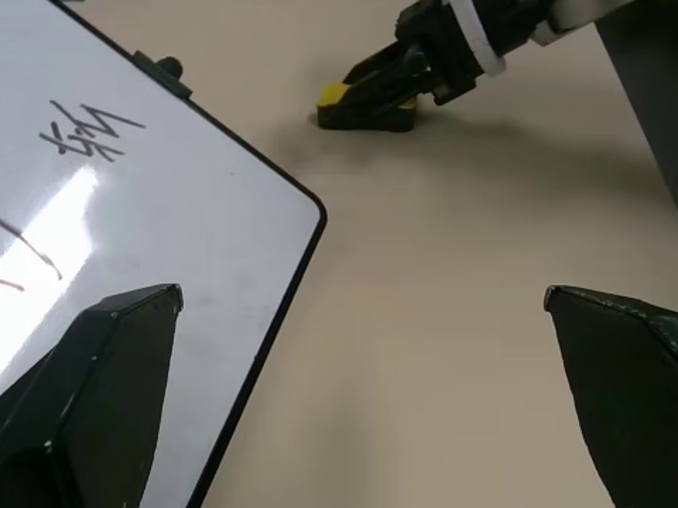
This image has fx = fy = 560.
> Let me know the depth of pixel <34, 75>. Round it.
22 cm
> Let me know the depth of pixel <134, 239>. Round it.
21 cm
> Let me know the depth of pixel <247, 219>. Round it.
25 cm
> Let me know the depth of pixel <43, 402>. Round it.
6 cm
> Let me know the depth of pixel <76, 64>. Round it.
24 cm
